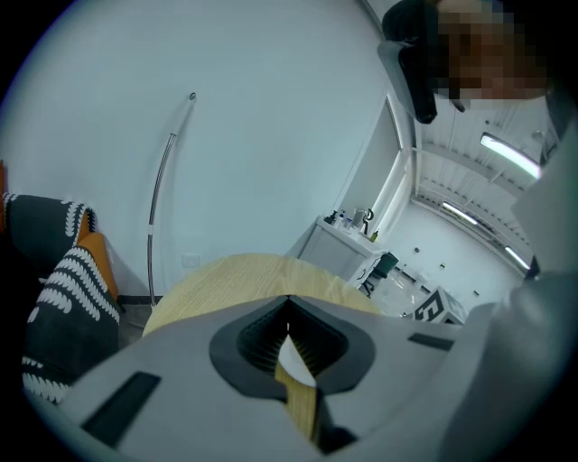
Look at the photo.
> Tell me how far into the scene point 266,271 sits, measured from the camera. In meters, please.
0.382 m
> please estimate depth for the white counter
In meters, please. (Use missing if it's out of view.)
1.285 m
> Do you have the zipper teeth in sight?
No
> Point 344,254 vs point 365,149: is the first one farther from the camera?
No
